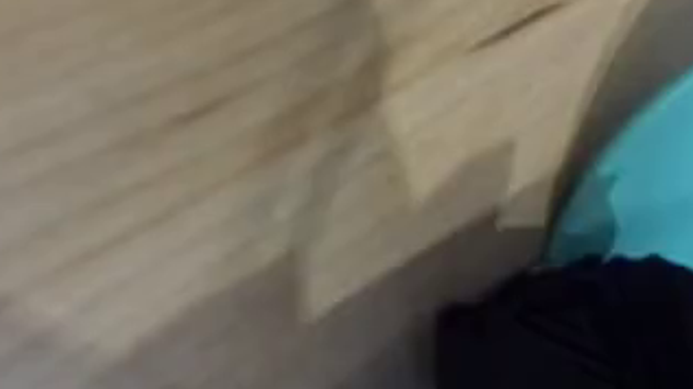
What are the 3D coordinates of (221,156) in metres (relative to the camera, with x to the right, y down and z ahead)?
(-0.015, -0.004, 0.096)

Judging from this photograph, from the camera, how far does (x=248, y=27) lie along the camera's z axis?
0.09 meters

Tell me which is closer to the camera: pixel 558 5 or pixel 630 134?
pixel 558 5

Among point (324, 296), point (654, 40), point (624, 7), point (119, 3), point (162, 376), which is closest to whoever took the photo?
point (119, 3)

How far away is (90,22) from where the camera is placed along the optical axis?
76 millimetres

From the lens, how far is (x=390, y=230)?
131mm

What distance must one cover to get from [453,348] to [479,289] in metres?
0.02

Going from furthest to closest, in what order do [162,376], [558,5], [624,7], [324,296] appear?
[624,7] → [558,5] → [324,296] → [162,376]

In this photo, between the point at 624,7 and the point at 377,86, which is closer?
the point at 377,86

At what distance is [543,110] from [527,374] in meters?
0.05

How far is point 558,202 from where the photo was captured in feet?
0.58

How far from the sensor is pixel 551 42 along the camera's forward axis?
15.0 cm

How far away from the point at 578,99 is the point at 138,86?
113mm

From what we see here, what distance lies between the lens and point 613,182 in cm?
18.4

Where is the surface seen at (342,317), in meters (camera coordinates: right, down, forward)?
(-0.001, 0.020, 0.131)

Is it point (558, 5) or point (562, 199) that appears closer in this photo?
point (558, 5)

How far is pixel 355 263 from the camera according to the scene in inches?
5.02

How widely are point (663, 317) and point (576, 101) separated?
0.05 metres

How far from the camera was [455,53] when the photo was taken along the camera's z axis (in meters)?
0.12

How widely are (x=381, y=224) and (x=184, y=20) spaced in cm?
5.5

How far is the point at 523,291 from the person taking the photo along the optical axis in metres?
0.17

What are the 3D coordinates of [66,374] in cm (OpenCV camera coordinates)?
(-3.1, 2.0, 9.1)
